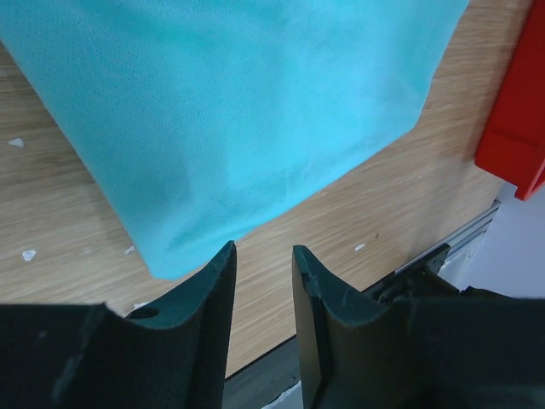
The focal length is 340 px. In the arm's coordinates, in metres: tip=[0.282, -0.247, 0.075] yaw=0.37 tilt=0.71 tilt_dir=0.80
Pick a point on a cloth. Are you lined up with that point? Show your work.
Cloth: pixel (209, 112)
Spot straight below the gripper: (212, 201)
Offset right in the picture ≈ 0.004 m
Offset up in the picture ≈ 0.048 m
Picture right, in the arm's axes = (cos(yaw), sin(yaw)) = (cos(0.37), sin(0.37)) = (0.932, 0.362)
Picture up, in the arm's axes = (-sin(yaw), cos(yaw)) = (-0.362, 0.932)
Move = offset right × picture right + offset up × picture up = 0.004 × (0.932, 0.362) + 0.048 × (-0.362, 0.932) = (-0.014, 0.046) m
Goal = tip + move = (0.282, -0.247) + (-0.014, 0.046) = (0.268, -0.201) m
Distance to move = √((-0.014)² + 0.046²) = 0.048 m
Lined up (within 0.02 m)? 0.048 ≥ 0.02, so no
